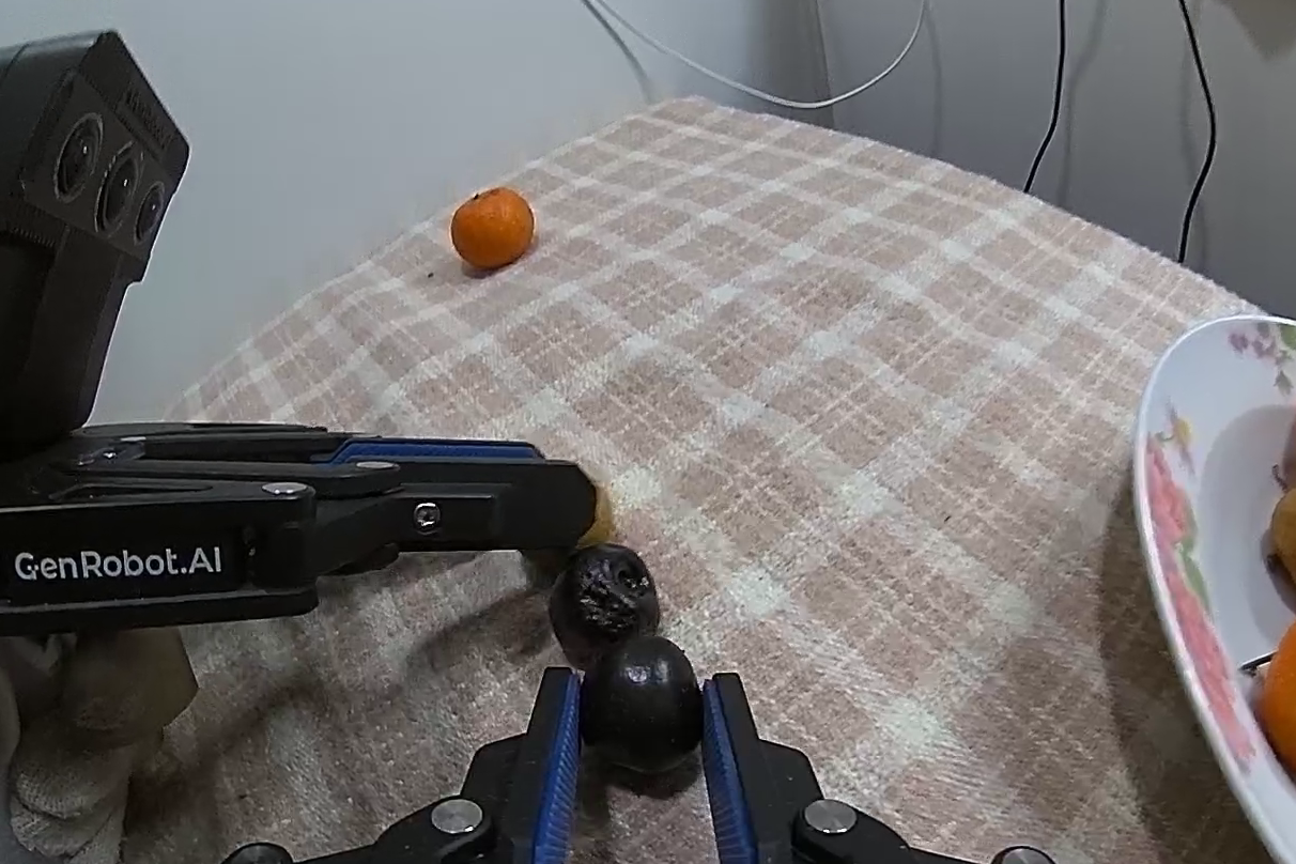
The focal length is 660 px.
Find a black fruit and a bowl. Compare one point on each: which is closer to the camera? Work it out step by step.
Black fruit: pixel (639, 719), depth ≈ 11.7 cm
Bowl: pixel (1184, 620), depth ≈ 8.9 cm
Compare the depths: 8.9 < 11.7
Closer: bowl
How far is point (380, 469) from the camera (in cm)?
11.1
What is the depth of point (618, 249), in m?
0.262
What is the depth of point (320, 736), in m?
0.149
